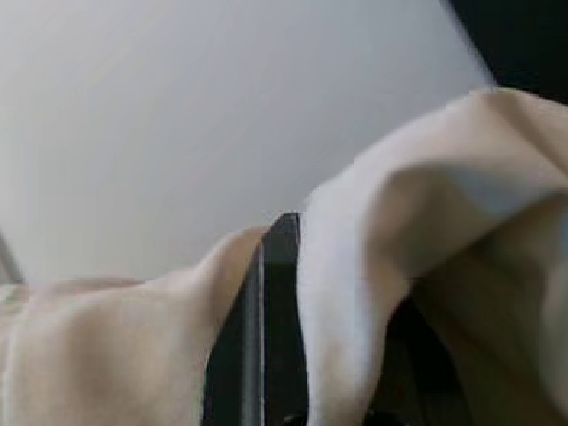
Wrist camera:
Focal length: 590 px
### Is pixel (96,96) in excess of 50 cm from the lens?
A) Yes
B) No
A)

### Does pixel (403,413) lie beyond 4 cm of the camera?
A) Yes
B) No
A)

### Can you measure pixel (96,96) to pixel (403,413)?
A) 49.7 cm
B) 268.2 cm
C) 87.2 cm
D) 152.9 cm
C)

